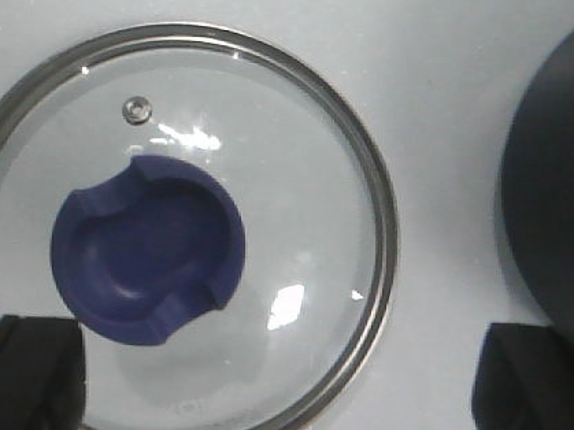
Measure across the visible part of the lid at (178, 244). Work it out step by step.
True size ≈ 17.4 cm
Endpoints: (16, 86), (333, 395)
Size in the image = √((333 - 16)² + (395 - 86)²) = 443 px
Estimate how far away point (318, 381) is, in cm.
26.7
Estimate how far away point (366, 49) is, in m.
0.267
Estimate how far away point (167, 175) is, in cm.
21.4
